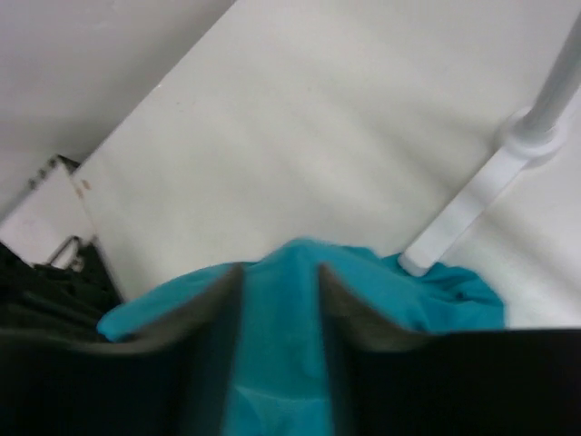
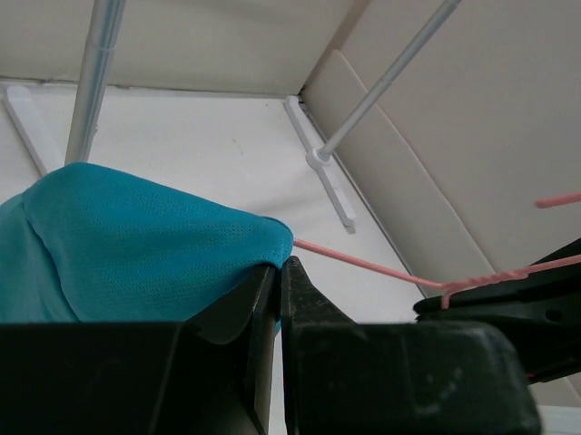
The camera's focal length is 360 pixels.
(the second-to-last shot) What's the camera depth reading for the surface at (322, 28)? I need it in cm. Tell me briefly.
The camera is 52.0 centimetres from the surface at (322, 28).

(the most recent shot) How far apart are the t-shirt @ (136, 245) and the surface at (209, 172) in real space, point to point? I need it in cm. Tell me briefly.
They're about 51.3 centimetres apart.

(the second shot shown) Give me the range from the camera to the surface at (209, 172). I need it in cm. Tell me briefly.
Depth: 64.6 centimetres.

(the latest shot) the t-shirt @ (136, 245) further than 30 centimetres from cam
Nope

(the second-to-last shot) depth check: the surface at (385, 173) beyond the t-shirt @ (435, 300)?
Yep

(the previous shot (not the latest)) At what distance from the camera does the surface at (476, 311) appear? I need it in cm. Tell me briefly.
32.1 centimetres or so.

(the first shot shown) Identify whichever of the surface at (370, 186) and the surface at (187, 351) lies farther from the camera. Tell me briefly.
The surface at (370, 186) is further away.

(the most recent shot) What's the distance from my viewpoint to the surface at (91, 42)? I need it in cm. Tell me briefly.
That's 30.7 centimetres.

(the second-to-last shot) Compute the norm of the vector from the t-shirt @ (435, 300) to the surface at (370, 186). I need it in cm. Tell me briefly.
Straight line: 15.5 centimetres.

